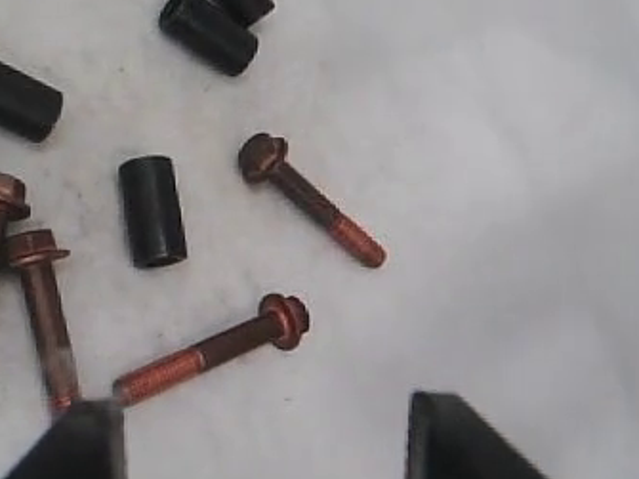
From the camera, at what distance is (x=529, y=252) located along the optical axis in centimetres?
44.7

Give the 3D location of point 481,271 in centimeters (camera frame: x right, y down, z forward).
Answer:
(7.1, 1.4, 42.0)

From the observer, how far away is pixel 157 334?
0.30m

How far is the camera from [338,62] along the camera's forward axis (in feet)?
1.29

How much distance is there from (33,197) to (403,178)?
17.2cm

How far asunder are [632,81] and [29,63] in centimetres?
37.4

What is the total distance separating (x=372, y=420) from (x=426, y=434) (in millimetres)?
253

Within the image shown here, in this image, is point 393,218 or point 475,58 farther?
point 475,58

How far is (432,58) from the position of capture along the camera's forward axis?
43.7cm

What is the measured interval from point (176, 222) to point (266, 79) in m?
0.09

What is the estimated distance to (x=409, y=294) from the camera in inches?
15.19

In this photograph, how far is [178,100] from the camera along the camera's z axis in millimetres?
333

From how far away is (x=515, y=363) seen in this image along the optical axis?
1.375 feet

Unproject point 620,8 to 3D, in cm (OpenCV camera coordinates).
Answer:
(17.5, -13.6, 56.4)

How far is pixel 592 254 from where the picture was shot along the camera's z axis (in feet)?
1.57

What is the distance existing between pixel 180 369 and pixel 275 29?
0.497ft

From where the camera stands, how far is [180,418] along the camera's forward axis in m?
0.30

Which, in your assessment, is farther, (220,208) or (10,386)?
(220,208)

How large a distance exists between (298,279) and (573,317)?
16.7 centimetres

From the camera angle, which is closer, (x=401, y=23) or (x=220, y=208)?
(x=220, y=208)

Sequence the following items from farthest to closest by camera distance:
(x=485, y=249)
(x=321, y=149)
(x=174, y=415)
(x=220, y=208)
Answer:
(x=485, y=249), (x=321, y=149), (x=220, y=208), (x=174, y=415)

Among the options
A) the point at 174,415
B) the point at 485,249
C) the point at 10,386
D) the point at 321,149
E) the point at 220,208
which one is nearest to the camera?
the point at 10,386

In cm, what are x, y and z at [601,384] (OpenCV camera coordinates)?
(13.2, 6.8, 45.7)
